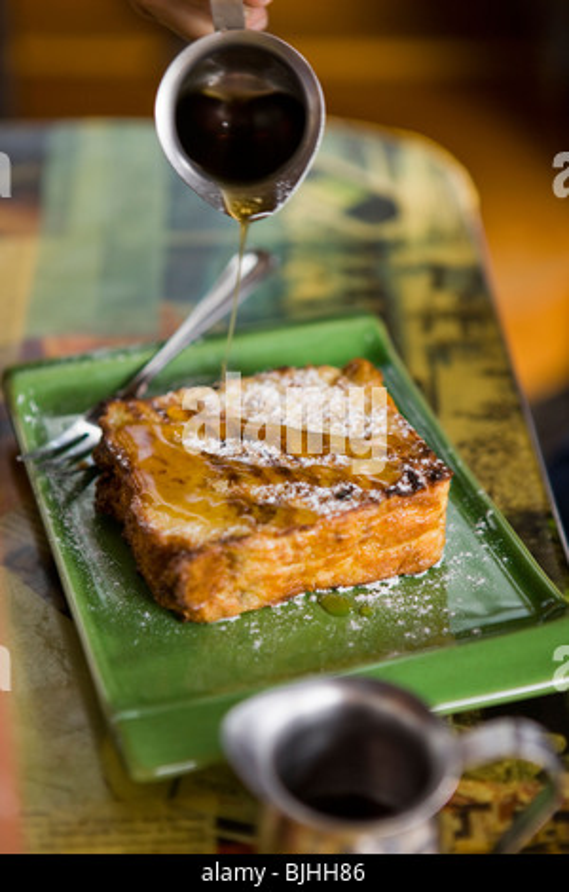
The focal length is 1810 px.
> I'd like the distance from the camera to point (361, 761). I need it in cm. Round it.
51cm
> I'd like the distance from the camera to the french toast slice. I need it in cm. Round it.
63cm
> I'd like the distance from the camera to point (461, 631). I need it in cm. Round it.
62cm
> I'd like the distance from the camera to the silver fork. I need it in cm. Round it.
73cm
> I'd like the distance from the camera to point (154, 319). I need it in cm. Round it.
81cm
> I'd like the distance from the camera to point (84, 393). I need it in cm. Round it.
73cm
